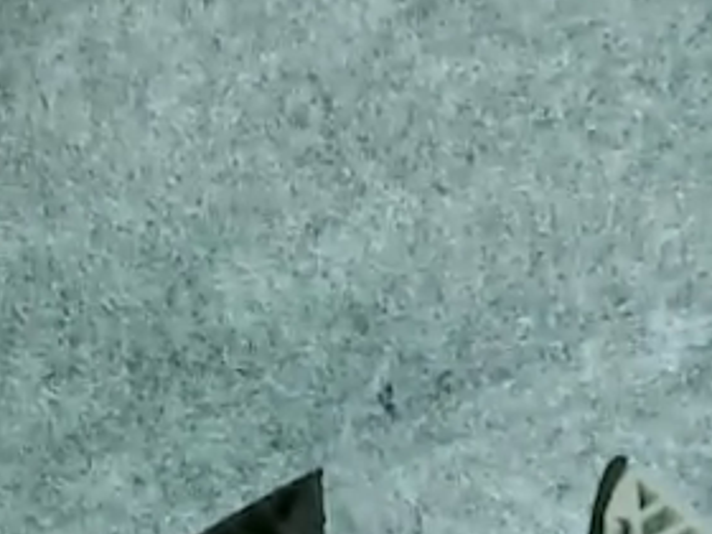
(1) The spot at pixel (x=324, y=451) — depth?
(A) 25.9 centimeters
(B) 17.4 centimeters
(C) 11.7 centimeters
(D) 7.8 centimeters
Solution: B
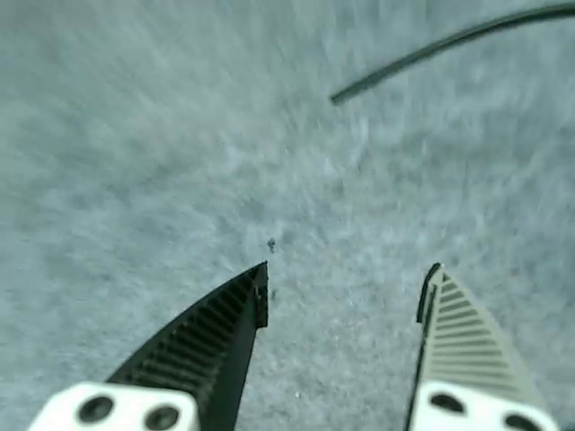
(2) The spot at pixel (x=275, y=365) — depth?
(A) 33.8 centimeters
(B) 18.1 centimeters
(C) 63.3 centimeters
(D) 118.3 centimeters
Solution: B
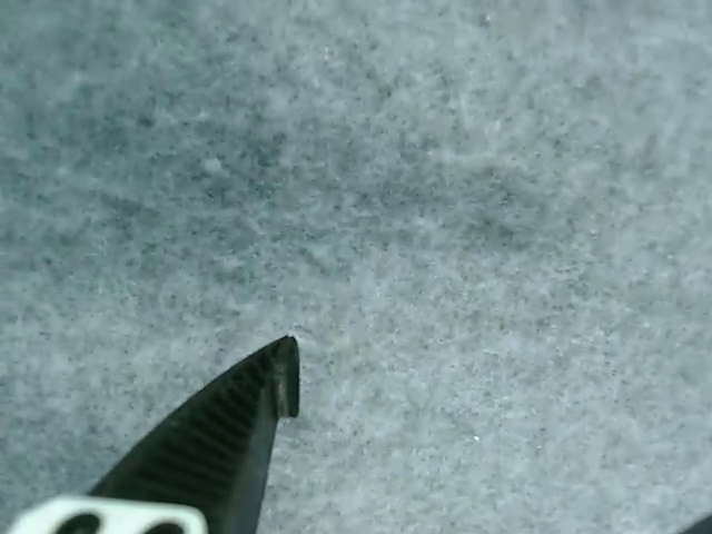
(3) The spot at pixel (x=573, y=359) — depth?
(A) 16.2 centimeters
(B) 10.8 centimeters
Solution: A
